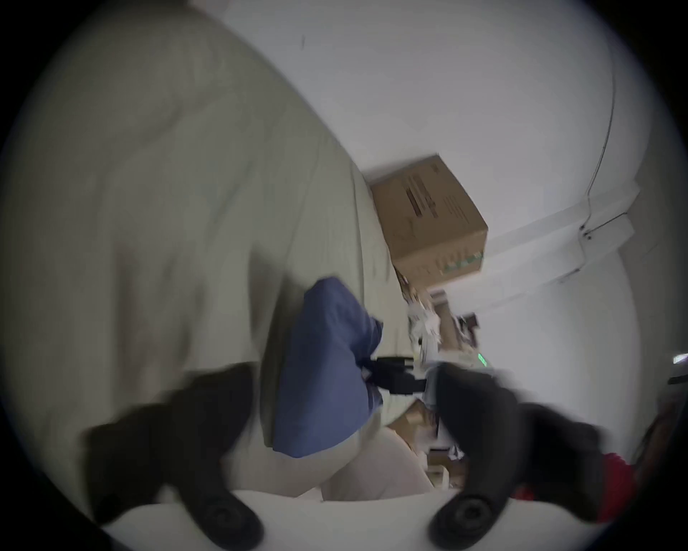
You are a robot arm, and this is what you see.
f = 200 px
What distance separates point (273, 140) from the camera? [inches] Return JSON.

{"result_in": 11.5}

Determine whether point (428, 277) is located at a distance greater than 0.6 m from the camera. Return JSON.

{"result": true}

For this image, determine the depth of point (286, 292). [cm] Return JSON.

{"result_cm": 22.0}

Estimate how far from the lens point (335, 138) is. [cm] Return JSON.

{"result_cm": 83.5}

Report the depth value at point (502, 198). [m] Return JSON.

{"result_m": 1.350}

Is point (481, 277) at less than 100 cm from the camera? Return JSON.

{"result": false}

